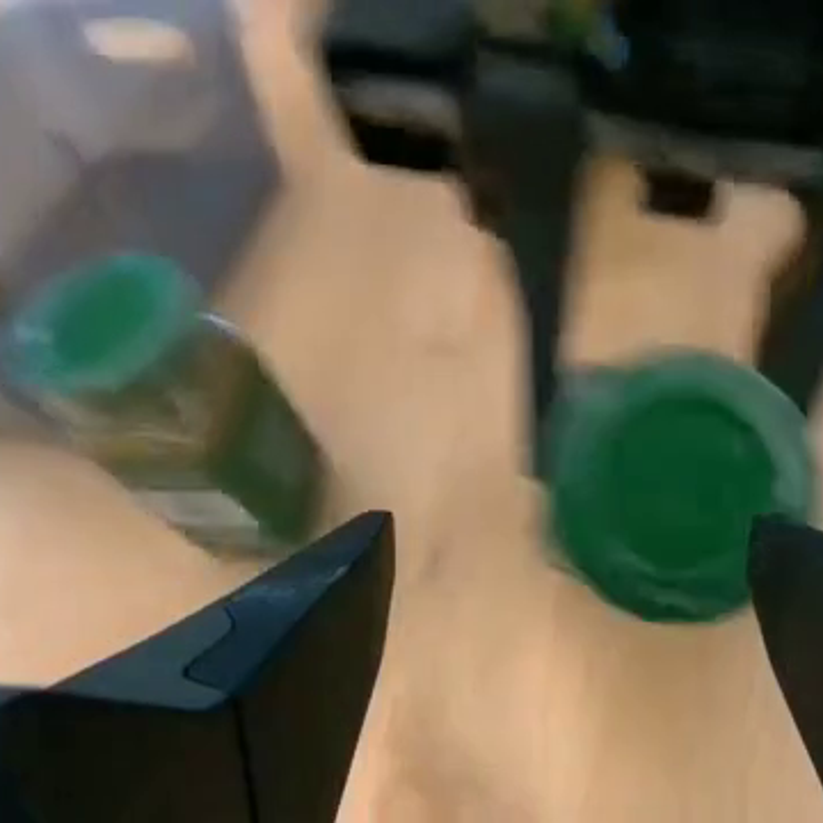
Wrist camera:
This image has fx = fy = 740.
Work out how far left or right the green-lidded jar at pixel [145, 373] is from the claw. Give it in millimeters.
Roughly 92mm left.
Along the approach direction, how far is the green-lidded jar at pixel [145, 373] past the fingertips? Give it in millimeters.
About 73mm.
